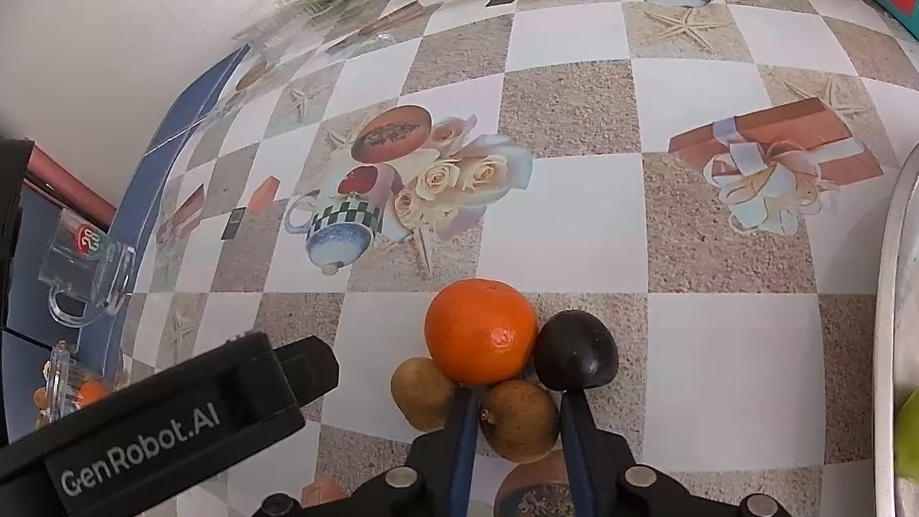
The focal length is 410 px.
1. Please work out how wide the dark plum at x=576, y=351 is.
About 0.025 meters
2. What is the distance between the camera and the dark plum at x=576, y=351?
About 0.114 meters
